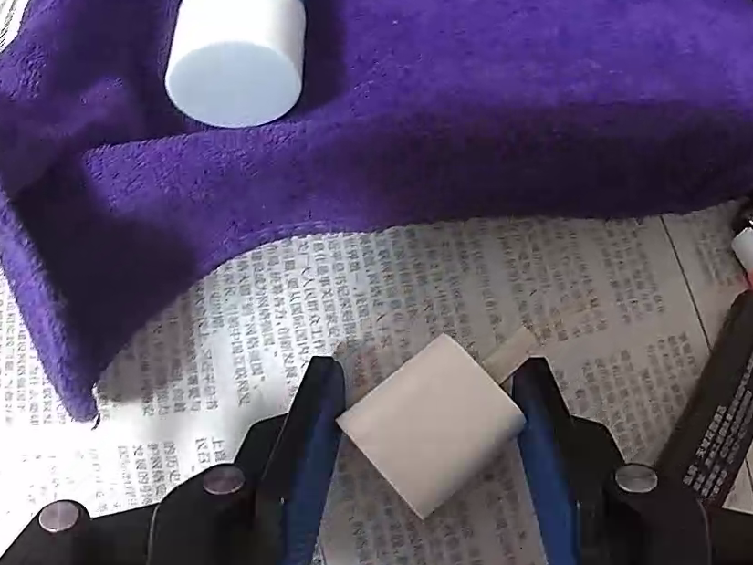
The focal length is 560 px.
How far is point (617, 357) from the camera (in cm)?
13.7
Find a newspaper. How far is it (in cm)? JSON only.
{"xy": [437, 282], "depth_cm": 14.1}
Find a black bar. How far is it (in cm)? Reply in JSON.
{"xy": [725, 405], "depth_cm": 12.3}
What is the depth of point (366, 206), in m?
0.13
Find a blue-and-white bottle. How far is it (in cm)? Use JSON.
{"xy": [241, 26], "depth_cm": 12.3}
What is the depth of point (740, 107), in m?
0.13
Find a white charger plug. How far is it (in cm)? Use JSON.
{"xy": [437, 423], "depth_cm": 9.8}
